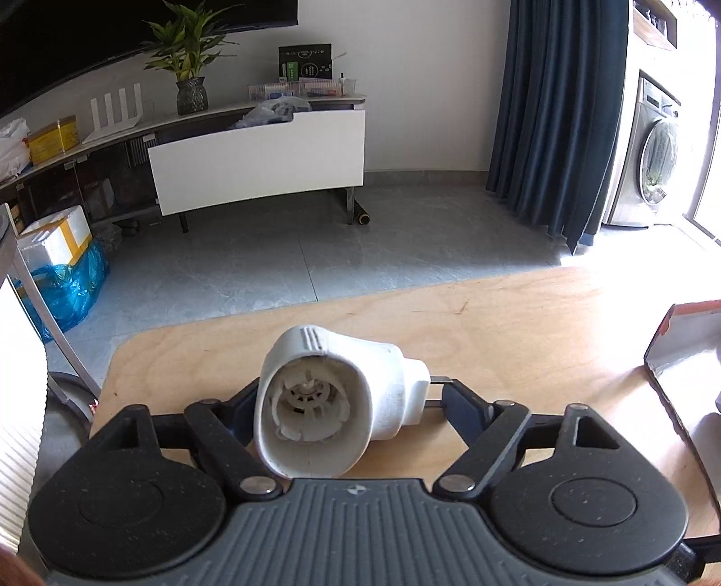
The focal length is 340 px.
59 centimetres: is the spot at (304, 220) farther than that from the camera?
yes
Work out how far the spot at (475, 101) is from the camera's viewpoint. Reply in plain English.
120.4 centimetres from the camera.
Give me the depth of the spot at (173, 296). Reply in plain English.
Approximately 81.2 centimetres.
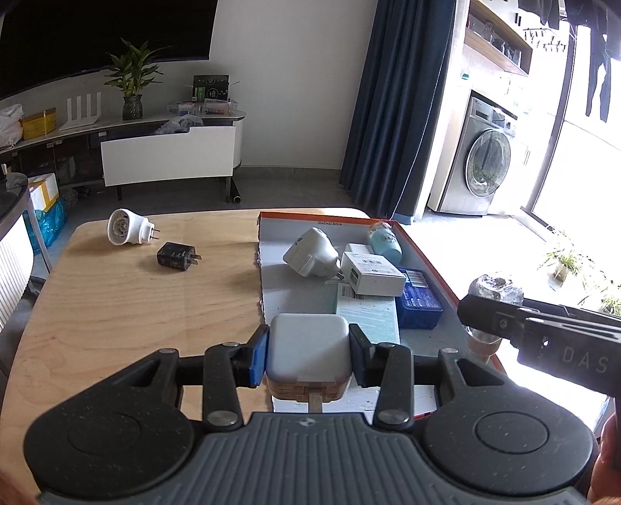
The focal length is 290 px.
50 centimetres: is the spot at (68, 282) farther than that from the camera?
no
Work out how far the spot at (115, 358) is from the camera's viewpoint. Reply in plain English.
23.3 centimetres from the camera.
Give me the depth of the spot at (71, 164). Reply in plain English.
Approximately 106.6 centimetres.
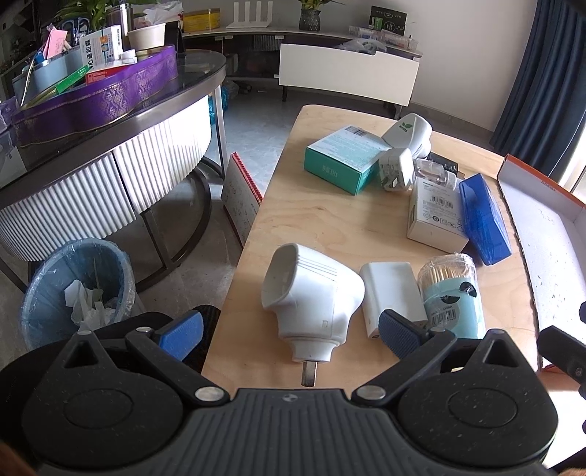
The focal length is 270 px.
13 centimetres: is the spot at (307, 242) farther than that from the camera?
yes
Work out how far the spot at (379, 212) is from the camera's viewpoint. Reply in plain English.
25.1 centimetres from the camera.
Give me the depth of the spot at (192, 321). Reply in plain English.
Approximately 12.1 centimetres.
